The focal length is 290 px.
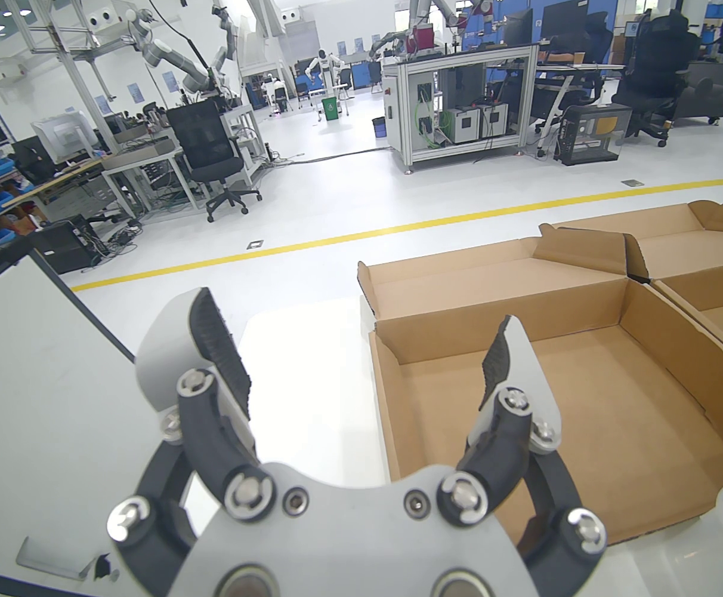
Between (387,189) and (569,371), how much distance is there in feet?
8.682

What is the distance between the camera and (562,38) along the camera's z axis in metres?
2.248

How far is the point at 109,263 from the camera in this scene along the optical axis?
8.116ft

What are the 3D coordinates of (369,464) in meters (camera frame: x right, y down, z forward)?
(0.008, 0.171, 0.288)

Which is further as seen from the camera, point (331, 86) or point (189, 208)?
point (331, 86)

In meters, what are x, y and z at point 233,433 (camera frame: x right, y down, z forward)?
(-0.035, 0.036, 0.075)

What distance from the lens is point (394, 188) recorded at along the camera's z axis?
2717 mm

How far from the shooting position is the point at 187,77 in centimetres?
271.3

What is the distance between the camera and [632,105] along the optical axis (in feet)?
8.184

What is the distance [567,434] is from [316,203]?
2.746 meters

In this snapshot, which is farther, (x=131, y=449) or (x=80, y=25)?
(x=80, y=25)

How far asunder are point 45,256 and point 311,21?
584.9 cm

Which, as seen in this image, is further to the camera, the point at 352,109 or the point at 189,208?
the point at 352,109

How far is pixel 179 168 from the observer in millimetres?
2902

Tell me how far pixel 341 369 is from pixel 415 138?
10.024ft

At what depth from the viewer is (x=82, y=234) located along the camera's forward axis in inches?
96.14

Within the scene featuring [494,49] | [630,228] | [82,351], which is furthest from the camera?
[494,49]

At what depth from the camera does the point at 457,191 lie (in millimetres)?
2457

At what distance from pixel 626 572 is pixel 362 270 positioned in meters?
0.463

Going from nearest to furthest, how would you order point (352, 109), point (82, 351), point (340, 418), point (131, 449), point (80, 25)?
1. point (340, 418)
2. point (82, 351)
3. point (131, 449)
4. point (80, 25)
5. point (352, 109)

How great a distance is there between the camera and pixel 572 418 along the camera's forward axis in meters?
0.278

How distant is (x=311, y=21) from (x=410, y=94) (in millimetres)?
4378

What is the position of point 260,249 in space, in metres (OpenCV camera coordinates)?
(-0.787, -0.378, 2.206)
